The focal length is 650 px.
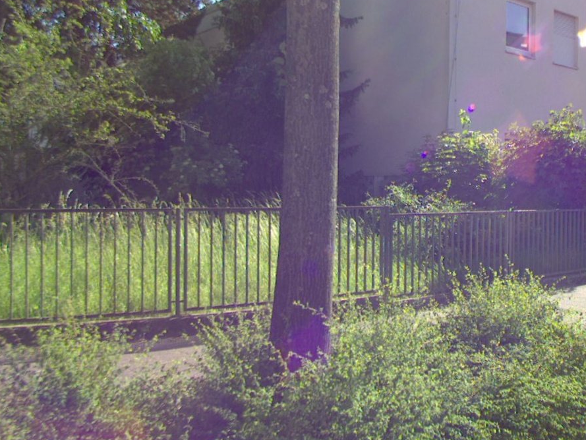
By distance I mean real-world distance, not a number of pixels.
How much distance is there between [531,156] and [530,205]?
0.86 m

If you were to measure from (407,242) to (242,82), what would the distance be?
623 centimetres

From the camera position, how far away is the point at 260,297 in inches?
281

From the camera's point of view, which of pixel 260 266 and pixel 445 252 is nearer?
pixel 260 266

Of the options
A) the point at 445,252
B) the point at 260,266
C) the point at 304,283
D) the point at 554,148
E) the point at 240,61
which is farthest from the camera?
the point at 240,61

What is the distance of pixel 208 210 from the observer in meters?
17.4

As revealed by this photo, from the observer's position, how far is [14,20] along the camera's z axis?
7.39 m

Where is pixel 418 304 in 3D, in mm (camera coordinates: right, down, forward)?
(1593, 1022, 8165)

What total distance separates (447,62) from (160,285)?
10729 millimetres

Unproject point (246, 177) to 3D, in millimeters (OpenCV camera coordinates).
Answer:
(-941, -871, 14005)

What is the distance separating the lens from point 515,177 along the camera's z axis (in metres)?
11.5

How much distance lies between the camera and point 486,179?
13.5 m

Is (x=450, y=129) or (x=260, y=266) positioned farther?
(x=450, y=129)

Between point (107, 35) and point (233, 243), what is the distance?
3398 millimetres

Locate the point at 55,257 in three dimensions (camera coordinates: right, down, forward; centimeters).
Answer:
(-253, 39, 744)

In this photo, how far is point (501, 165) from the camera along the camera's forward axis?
39.7 feet

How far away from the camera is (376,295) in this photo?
7829 millimetres

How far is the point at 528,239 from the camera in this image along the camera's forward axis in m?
11.1

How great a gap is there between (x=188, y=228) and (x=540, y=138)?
7438 millimetres

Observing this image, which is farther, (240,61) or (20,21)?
(240,61)

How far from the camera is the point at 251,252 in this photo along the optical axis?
8372 mm

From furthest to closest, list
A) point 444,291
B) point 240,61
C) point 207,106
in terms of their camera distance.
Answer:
1. point 207,106
2. point 240,61
3. point 444,291

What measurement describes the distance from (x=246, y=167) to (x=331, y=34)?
10.8 meters
